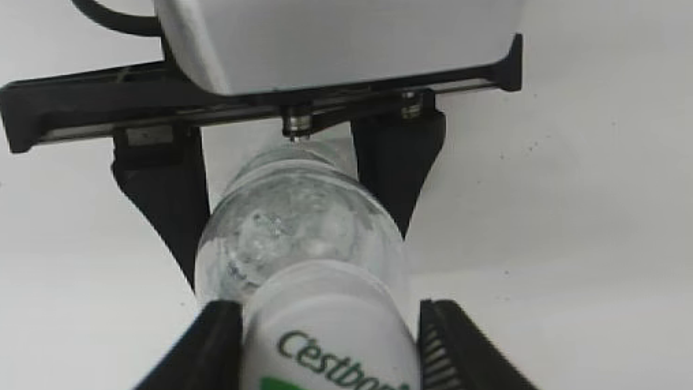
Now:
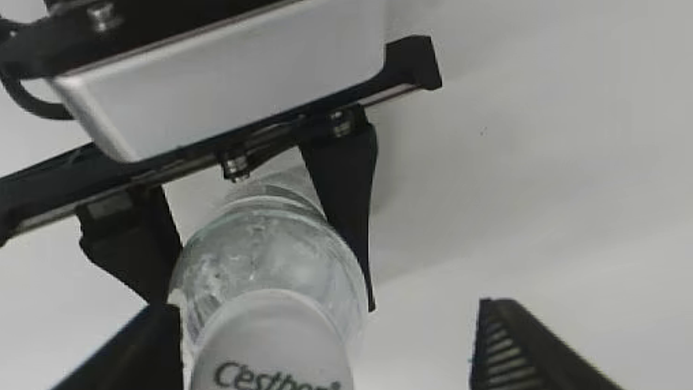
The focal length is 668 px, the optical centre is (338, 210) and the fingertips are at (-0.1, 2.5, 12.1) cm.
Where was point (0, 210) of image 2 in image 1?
[34, 113]
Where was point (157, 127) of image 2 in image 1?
[259, 62]
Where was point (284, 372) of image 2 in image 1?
[353, 359]
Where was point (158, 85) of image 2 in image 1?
[274, 16]
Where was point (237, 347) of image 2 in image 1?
[308, 319]
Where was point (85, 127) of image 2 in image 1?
[172, 44]
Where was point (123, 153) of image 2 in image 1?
[215, 82]
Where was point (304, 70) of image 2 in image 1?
[430, 37]
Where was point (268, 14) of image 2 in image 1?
out of view
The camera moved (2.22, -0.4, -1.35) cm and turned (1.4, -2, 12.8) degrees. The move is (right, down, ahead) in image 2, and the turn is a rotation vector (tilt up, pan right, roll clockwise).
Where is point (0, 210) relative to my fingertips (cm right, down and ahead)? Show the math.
Same point in image 1: (34, 113)
Lens distortion: small
With the camera's turn undone = (34, 113) rotated by (-1.4, 2, -12.8) degrees = (50, 197)
Parallax in x = 50 − 0 = 50 px
Pixels from centre = 50 − 338 = -288 px
Depth = (focal length × move right − pixels from centre × move ahead) / parallax = (668 × 2.22 − (-288) × (-1.35)) / 50 = (1482.96 − 388.8) / 50 = 1094.16 / 50 = 21.9 cm
Right of the camera = (x − centre x) × depth / focal length = (0 − 338) × 21.9 / 668 = -11.1 cm
Down from the camera = (y − centre y) × depth / focal length = (210 − 210) × 21.9 / 668 = 0.0 cm
Offset = (right, down, depth) − fingertips = (-11.1, 0.0, 21.9) − (-0.1, 2.5, 12.1) = (-11.0, -2.5, 9.8) cm
If I closed now, would that point be between the fingertips? no
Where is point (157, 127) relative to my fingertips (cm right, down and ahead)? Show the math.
Same point in image 1: (259, 62)
Lens distortion: small
With the camera's turn undone = (259, 62) rotated by (-1.4, 2, -12.8) degrees = (254, 98)
Parallax in x = 254 − 157 = 97 px
Pixels from centre = 254 − 338 = -84 px
Depth = (focal length × move right − pixels from centre × move ahead) / parallax = (668 × 2.22 − (-84) × (-1.35)) / 97 = (1482.96 − 113.4) / 97 = 1369.56 / 97 = 14.1 cm
Right of the camera = (x − centre x) × depth / focal length = (157 − 338) × 14.1 / 668 = -3.8 cm
Down from the camera = (y − centre y) × depth / focal length = (127 − 210) × 14.1 / 668 = -1.8 cm
Offset = (right, down, depth) − fingertips = (-3.8, -1.8, 14.1) − (-0.1, 2.5, 12.1) = (-3.7, -4.3, 2.0) cm
If I closed now, would that point be between the fingertips? no
